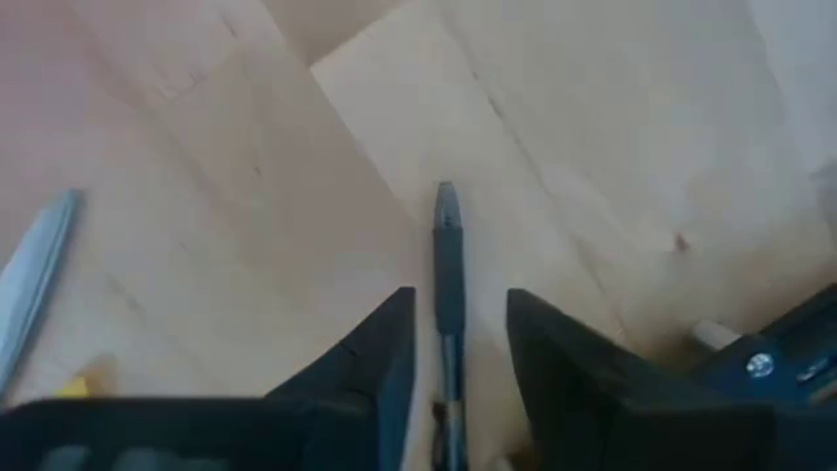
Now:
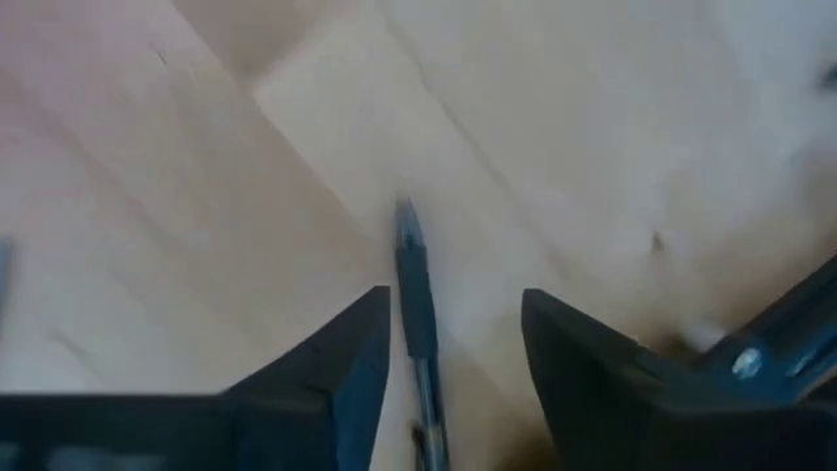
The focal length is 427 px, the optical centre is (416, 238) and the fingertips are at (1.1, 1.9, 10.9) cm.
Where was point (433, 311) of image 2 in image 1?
[463, 289]
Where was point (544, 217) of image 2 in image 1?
[574, 210]
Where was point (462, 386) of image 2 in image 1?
[483, 364]
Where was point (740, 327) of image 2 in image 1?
[759, 330]
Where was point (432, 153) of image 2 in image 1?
[475, 143]
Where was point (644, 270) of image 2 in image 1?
[665, 268]
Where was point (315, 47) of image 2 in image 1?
[377, 37]
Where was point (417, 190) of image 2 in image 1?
[458, 177]
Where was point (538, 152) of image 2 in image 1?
[574, 148]
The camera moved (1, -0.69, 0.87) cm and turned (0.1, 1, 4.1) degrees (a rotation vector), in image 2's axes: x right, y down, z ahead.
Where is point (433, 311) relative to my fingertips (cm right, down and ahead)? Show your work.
Same point in image 1: (463, 289)
Lens distortion: small
Corrected for the turn = (463, 289) rotated by (-0.1, -1, -4.1) degrees = (459, 286)
Disparity in x = 459 − 433 = 26 px
Pixels from centre = 459 − 416 = 43 px
Depth = (focal length × move right − pixels from centre × move ahead) / disparity = (427 × 1 − 43 × 0.87) / 26 = (427 − 37.41) / 26 = 389.59 / 26 = 15.0 cm
Right of the camera = (x − centre x) × depth / focal length = (433 − 416) × 15.0 / 427 = 0.6 cm
Down from the camera = (y − centre y) × depth / focal length = (311 − 238) × 15.0 / 427 = 2.6 cm
From the fingertips = (right, down, depth) − fingertips = (0.6, 2.6, 15.0) − (1.1, 1.9, 10.9) = (-0.5, 0.7, 4.1) cm
Between the fingers? no
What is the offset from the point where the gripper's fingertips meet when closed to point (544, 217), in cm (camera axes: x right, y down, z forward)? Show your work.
Same point in image 1: (574, 210)
Lens distortion: small
Corrected for the turn = (574, 210) rotated by (-0.1, -1, -4.1) degrees = (563, 200)
Disparity in x = 563 − 544 = 19 px
Pixels from centre = 563 − 416 = 147 px
Depth = (focal length × move right − pixels from centre × move ahead) / disparity = (427 × 1 − 147 × 0.87) / 19 = (427 − 127.89) / 19 = 299.11 / 19 = 15.7 cm
Right of the camera = (x − centre x) × depth / focal length = (544 − 416) × 15.7 / 427 = 4.7 cm
Down from the camera = (y − centre y) × depth / focal length = (217 − 238) × 15.7 / 427 = -0.8 cm
From the fingertips = (right, down, depth) − fingertips = (4.7, -0.8, 15.7) − (1.1, 1.9, 10.9) = (3.6, -2.7, 4.8) cm
Between the fingers? no
